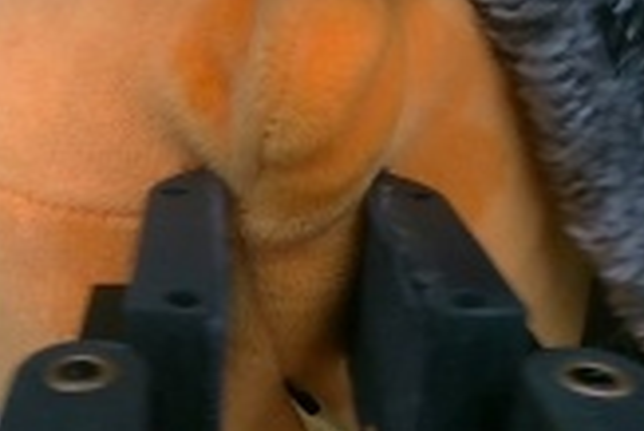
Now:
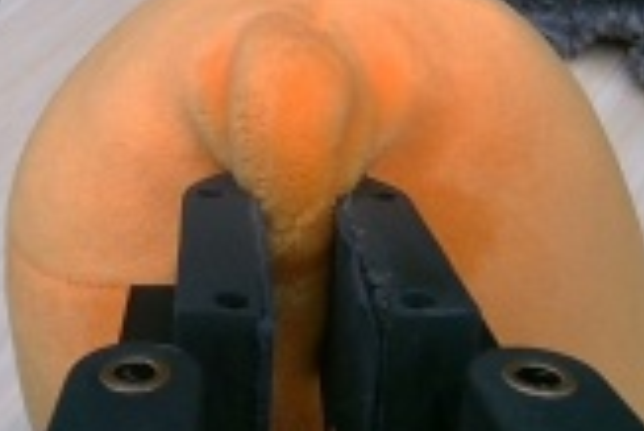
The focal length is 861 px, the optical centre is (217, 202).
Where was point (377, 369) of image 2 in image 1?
on the gripper
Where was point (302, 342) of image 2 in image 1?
moved
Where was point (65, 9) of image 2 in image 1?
out of view
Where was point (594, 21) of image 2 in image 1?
hidden
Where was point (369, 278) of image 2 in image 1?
on the gripper
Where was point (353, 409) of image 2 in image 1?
on the gripper
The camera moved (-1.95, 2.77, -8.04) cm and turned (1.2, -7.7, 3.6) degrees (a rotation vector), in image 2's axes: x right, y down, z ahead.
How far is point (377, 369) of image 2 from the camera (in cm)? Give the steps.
Same point in image 1: it moves with the camera, so can't triangulate
Depth ≈ 7.9 cm
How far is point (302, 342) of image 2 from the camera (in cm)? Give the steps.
Same point in image 1: it moved, so can't triangulate
Depth ≈ 10.3 cm
